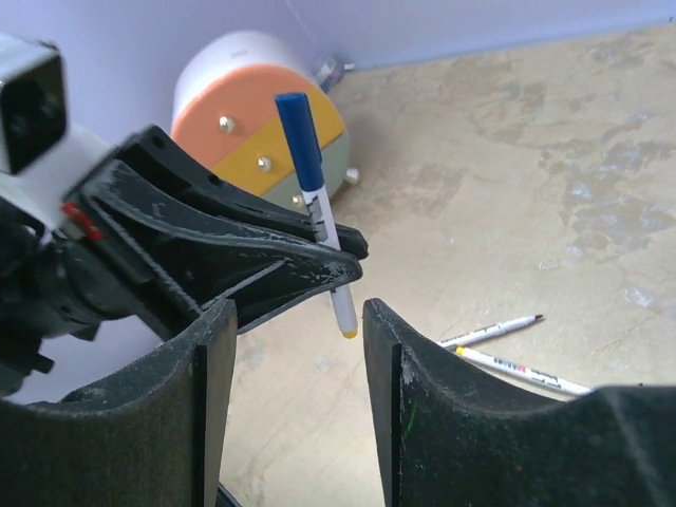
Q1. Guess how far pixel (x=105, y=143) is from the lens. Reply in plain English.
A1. 21.5 cm.

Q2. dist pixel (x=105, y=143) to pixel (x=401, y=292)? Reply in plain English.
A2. ~38.8 cm

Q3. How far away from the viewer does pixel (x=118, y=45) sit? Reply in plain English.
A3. I'd say 67.1 cm.

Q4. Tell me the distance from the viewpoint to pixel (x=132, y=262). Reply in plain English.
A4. Close to 19.8 cm.

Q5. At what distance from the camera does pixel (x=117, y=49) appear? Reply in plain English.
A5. I'd estimate 67.2 cm.

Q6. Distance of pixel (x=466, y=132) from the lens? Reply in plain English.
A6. The depth is 62.9 cm.

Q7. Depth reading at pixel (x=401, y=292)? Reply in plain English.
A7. That's 53.9 cm.

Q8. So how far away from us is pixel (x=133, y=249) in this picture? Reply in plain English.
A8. Roughly 19.6 cm.

